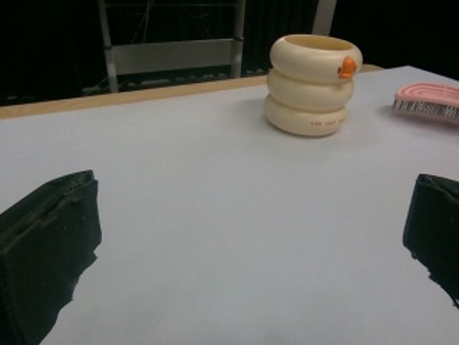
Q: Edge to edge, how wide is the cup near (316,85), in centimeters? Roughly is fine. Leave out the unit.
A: 10
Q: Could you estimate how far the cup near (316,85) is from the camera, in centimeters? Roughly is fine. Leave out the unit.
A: 34
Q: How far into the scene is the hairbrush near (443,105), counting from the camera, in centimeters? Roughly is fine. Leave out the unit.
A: 41
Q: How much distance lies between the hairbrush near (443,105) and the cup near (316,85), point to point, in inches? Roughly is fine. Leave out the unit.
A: 8
